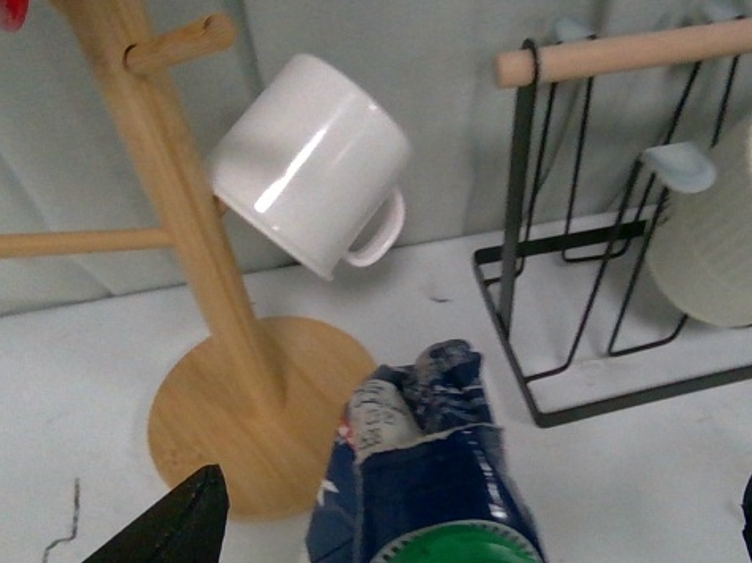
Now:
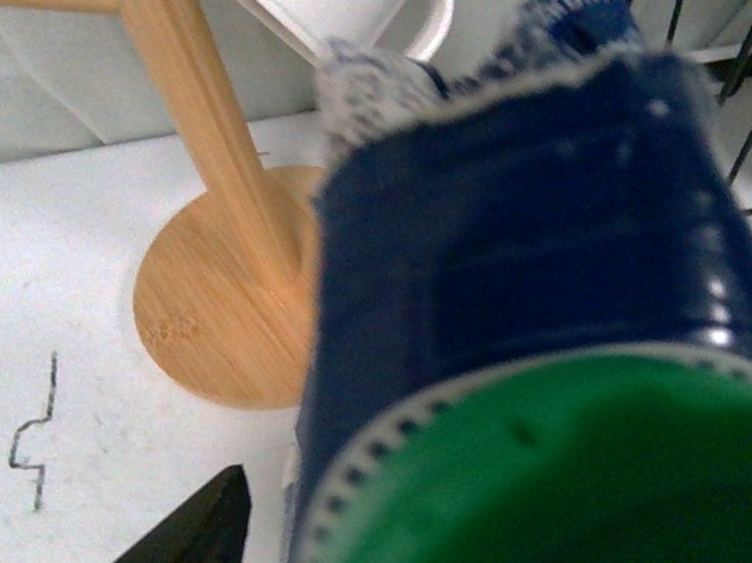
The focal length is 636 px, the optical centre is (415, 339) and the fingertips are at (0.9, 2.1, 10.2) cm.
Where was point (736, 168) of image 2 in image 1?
[623, 313]
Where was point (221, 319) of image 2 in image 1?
[222, 448]
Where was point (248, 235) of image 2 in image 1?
[247, 382]
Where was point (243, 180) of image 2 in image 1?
[247, 343]
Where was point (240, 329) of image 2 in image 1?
[238, 455]
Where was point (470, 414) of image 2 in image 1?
[412, 546]
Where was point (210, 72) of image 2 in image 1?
[229, 275]
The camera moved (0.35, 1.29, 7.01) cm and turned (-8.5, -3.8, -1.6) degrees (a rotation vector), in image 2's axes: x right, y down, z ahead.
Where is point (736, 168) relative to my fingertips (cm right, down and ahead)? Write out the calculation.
Match in image 1: (623, 313)
Lens distortion: small
With the camera's turn undone = (623, 313) rotated by (8.5, 3.8, 1.6) degrees = (677, 222)
Parallax in x = 677 - 736 = -59 px
Pixels from centre = 677 - 415 = 262 px
Depth = (focal length * move right - pixels from centre * move ahead) / parallax = (636 * 0.35 - 262 * 7.01) / (-59) = (222.6 - 1836.62) / (-59) = -1614.02 / (-59) = 27.4 cm
Right of the camera ~ 13.9 cm
Down from the camera ~ -7.5 cm
From the fingertips = (right, down, depth) - fingertips = (13.9, -7.5, 27.4) - (0.9, 2.1, 10.2) = (13.0, -9.6, 17.2) cm
If I closed now, would that point be between the fingertips? no
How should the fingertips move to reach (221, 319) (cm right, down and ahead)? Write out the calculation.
Match in image 1: (222, 448)
Lens distortion: small
With the camera's turn undone = (222, 448) rotated by (8.5, 3.8, 1.6) degrees = (268, 347)
Parallax in x = 268 - 221 = 47 px
Pixels from centre = 268 - 415 = -147 px
Depth = (focal length * move right - pixels from centre * move ahead) / parallax = (636 * 0.35 - (-147) * 7.01) / 47 = (222.6 - (-1030.47)) / 47 = 1253.07 / 47 = 26.7 cm
Right of the camera = (x - centre x) * depth / focal length = (221 - 415) * 26.7 / 636 = -8.1 cm
Down from the camera = (y - centre y) * depth / focal length = (319 - 339) * 26.7 / 636 = -0.8 cm
From the fingertips = (right, down, depth) - fingertips = (-8.1, -0.8, 26.7) - (0.9, 2.1, 10.2) = (-9.0, -2.9, 16.5) cm
If I closed now, would that point be between the fingertips? no
